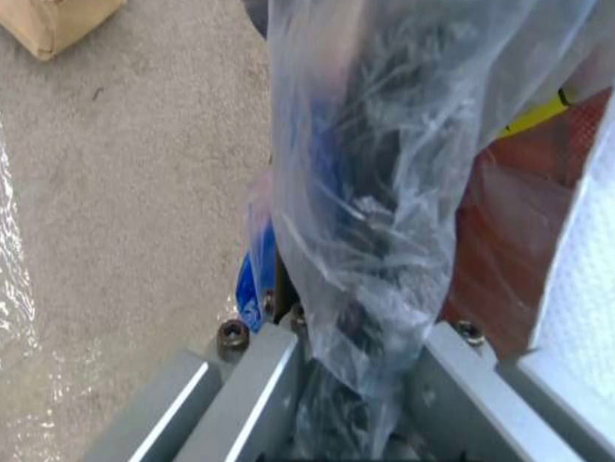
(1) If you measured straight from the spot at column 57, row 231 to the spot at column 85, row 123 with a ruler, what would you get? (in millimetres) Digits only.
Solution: 87
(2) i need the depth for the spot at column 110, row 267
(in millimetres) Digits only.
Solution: 374
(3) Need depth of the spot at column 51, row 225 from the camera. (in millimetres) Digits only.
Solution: 351
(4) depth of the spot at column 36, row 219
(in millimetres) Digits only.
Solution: 345
